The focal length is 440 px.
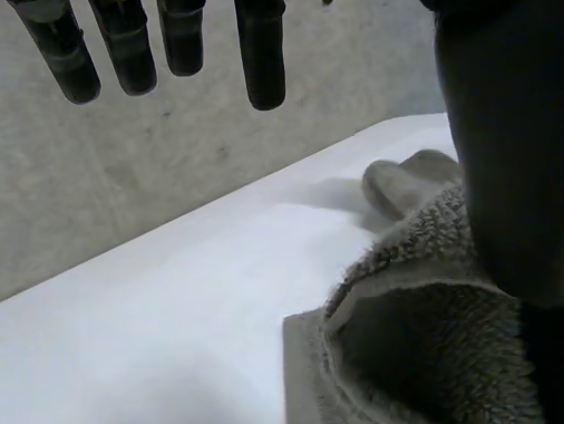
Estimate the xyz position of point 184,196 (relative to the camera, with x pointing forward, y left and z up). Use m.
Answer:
(0.747, 0.168, 0.026)

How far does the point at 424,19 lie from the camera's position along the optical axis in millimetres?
1043

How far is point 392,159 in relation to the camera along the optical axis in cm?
71.6

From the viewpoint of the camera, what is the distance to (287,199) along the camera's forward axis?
670mm

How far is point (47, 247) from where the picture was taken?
0.629 meters

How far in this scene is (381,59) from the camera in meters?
0.978

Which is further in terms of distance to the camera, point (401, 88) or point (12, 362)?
point (401, 88)

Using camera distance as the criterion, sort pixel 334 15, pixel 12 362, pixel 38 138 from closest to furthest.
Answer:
pixel 12 362
pixel 38 138
pixel 334 15

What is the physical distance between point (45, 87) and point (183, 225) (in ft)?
0.917

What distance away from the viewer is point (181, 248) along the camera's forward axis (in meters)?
0.603

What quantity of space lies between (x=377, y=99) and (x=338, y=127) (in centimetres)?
13.3

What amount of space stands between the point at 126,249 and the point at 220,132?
0.261 metres

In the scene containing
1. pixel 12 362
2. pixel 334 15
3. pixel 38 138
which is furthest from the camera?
pixel 334 15

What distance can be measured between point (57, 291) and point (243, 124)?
16.41 inches

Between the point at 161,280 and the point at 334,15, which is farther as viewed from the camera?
the point at 334,15

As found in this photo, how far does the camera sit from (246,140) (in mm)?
805

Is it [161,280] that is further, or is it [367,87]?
[367,87]

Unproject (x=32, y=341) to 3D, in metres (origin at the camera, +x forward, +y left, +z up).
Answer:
(0.466, 0.272, -0.142)

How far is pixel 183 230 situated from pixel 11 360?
29.2 centimetres

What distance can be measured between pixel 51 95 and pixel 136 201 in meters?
0.198

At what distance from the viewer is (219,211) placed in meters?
0.704

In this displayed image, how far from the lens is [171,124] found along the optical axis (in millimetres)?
717

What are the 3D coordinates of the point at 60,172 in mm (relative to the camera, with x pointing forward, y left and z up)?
(626, 324, 58)
